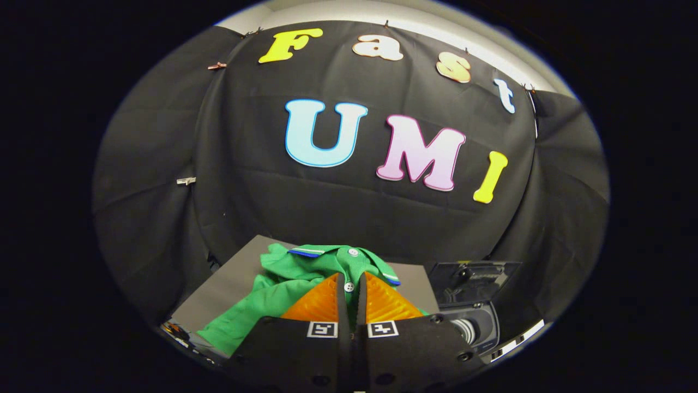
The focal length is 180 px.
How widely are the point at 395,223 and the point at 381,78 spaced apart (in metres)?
0.72

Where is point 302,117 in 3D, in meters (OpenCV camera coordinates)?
(-0.192, -0.381, 0.597)

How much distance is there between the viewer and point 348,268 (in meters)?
0.14

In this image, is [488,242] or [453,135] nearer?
[453,135]

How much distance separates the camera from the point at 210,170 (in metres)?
0.63

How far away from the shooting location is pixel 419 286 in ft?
0.91

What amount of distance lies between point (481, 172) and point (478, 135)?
0.674 ft

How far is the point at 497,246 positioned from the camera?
0.81 m

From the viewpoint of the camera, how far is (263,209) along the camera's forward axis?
75.1cm

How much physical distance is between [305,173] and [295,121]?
246 millimetres

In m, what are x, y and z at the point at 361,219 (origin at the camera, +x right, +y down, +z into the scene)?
(0.039, 0.078, 0.765)

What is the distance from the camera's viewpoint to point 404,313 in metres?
0.08

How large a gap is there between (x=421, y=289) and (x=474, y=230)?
0.73m

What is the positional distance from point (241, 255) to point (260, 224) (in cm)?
55.5

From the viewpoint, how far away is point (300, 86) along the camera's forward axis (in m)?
0.54

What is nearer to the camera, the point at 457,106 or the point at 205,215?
the point at 457,106

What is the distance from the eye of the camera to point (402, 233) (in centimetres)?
78.6

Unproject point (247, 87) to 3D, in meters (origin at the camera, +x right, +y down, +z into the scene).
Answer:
(-0.458, -0.582, 0.510)

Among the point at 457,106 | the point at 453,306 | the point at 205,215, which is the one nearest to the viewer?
the point at 453,306

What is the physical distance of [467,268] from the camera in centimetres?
34.7

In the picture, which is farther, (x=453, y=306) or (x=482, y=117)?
(x=482, y=117)

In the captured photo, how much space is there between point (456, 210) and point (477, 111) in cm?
57.7

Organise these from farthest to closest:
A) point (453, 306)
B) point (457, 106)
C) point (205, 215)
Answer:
point (205, 215)
point (457, 106)
point (453, 306)
